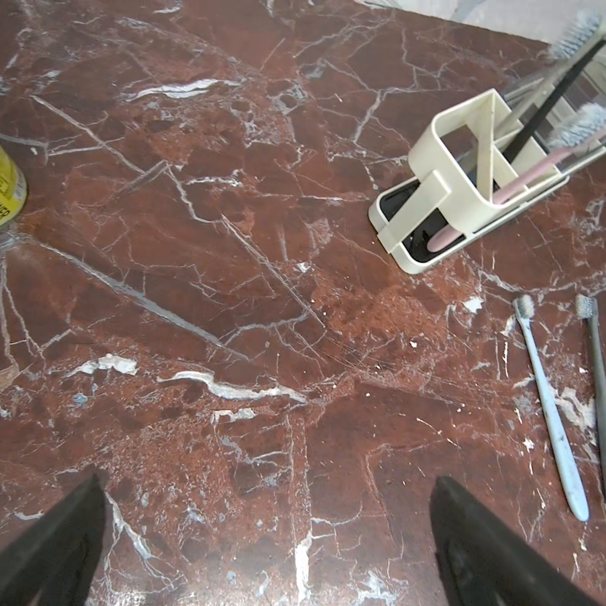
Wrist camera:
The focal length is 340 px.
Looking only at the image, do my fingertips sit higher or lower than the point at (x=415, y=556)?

higher

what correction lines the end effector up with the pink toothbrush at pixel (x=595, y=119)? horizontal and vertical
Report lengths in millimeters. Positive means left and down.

-150, -88

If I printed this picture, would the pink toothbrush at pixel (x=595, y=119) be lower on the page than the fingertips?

no

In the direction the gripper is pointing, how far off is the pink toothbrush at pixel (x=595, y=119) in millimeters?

111

